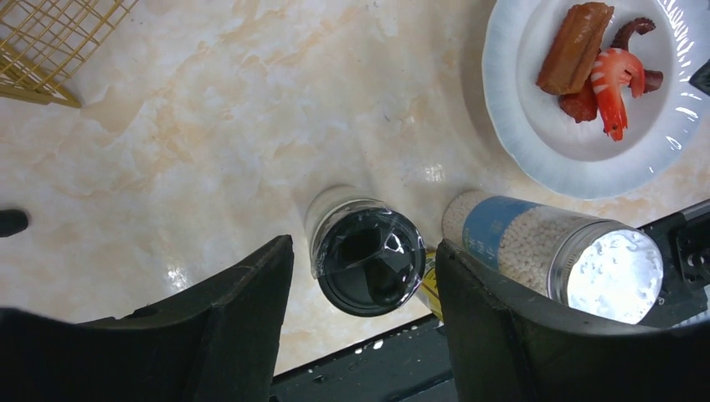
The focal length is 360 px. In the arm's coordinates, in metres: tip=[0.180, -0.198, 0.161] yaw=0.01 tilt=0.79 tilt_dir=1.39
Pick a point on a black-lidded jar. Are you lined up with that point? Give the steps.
Black-lidded jar: at (367, 261)
Spot straight below the gripper: (346, 230)
Error right in the picture ≈ 0.011 m
Error up in the picture ≈ -0.016 m
Picture right, in the arm's axes = (cos(yaw), sin(yaw)) = (cos(0.01), sin(0.01)) = (1.000, 0.010)
Picture up, in the arm's axes = (-sin(yaw), cos(yaw)) = (-0.010, 1.000)
Move = error right × picture right + error up × picture up = 0.011 × (1.000, 0.010) + (-0.016) × (-0.010, 1.000) = (0.011, -0.016) m
Goal = tip + move = (0.180, -0.198) + (0.011, -0.016) = (0.191, -0.214) m
Length of the move = √(0.011² + (-0.016)²) = 0.019 m
Lined up (within 0.02 m)? 0.019 < 0.02, so yes
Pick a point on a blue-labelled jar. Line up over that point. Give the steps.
Blue-labelled jar: at (536, 251)
Spot straight below the gripper: (346, 230)
Error right in the picture ≈ 0.104 m
Error up in the picture ≈ -0.013 m
Picture right, in the arm's axes = (cos(yaw), sin(yaw)) = (cos(0.01), sin(0.01)) = (1.000, 0.010)
Picture up, in the arm's axes = (-sin(yaw), cos(yaw)) = (-0.010, 1.000)
Move = error right × picture right + error up × picture up = 0.104 × (1.000, 0.010) + (-0.013) × (-0.010, 1.000) = (0.104, -0.012) m
Goal = tip + move = (0.180, -0.198) + (0.104, -0.012) = (0.284, -0.210) m
Length of the move = √(0.104² + (-0.012)²) = 0.105 m
Lined up before the move (within 0.02 m)? 0.105 ≥ 0.02, so no
